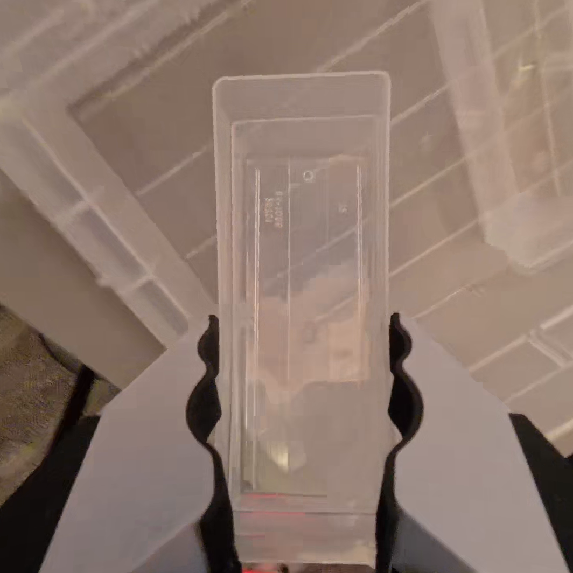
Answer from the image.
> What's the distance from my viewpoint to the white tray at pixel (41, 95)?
around 163 mm
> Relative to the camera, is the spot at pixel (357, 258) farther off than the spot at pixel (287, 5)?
no
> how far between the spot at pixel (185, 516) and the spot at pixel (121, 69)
around 183 mm
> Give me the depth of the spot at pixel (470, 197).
around 240 mm
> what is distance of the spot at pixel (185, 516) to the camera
around 65 mm
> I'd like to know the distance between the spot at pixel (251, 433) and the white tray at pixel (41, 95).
around 134 mm
